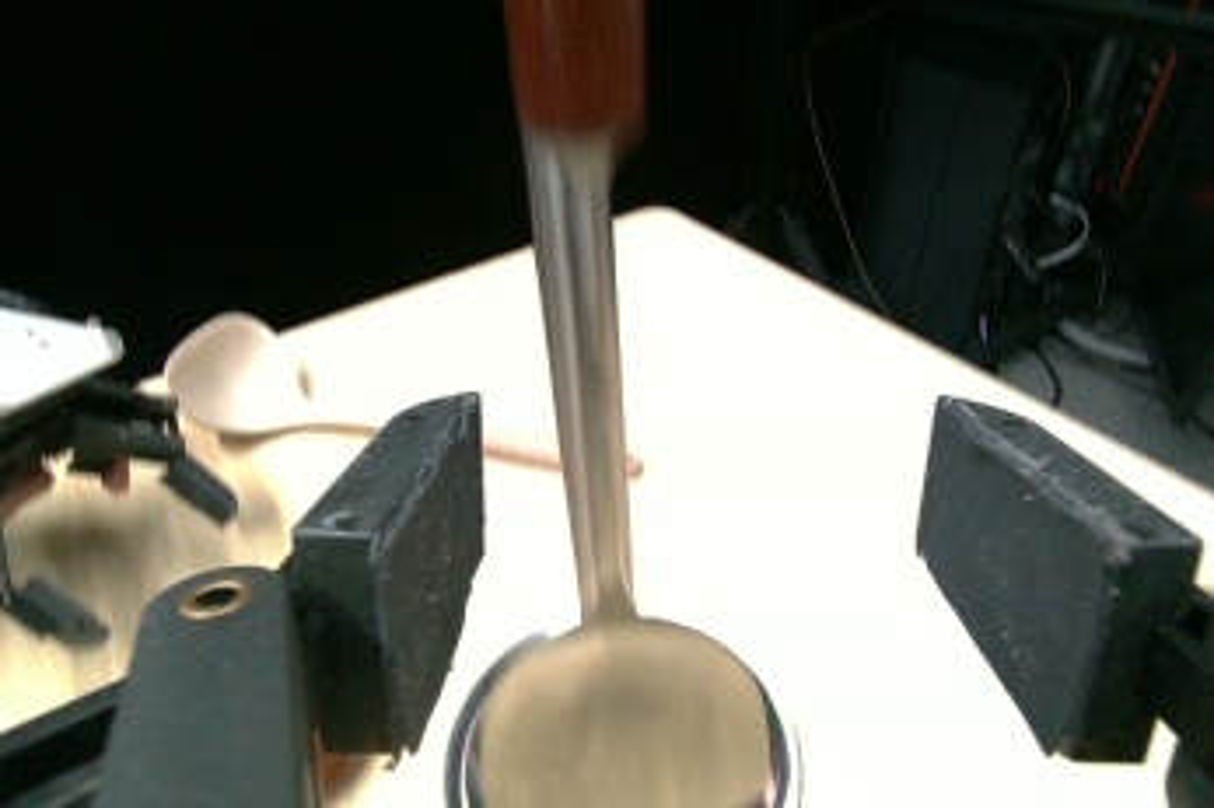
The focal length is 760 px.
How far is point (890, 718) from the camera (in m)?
0.33
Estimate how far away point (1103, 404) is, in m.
1.50
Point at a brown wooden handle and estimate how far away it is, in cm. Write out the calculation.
Location: (575, 8)
Edge pixels: (512, 57), (641, 57)
Size in the image = 641 - 512 = 129 px
Actual size ≈ 2.5 cm
Distance from the camera = focal length · actual size / size in the image = 760 · 2.5 / 129 = 14.7 cm
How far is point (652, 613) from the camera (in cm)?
37.3
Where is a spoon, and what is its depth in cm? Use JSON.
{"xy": [236, 379], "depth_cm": 47.6}
